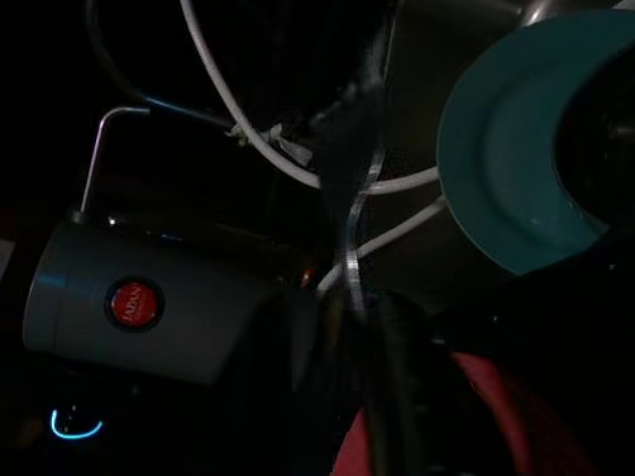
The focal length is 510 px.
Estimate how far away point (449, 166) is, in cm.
36.8
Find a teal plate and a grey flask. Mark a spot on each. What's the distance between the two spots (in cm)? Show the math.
Teal plate: pixel (500, 161), depth ≈ 36.3 cm
Grey flask: pixel (148, 313), depth ≈ 43.5 cm
Offset across the image ≈ 29.6 cm
Depth offset = 43.5 - 36.3 = 7.2 cm
Distance = √(offset across the image² + depth offset²) = √(29.6² + 7.2²) = 30.5 cm
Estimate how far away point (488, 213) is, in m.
0.361
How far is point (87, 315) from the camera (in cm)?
42.6
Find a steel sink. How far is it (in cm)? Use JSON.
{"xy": [481, 23], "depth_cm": 54.0}
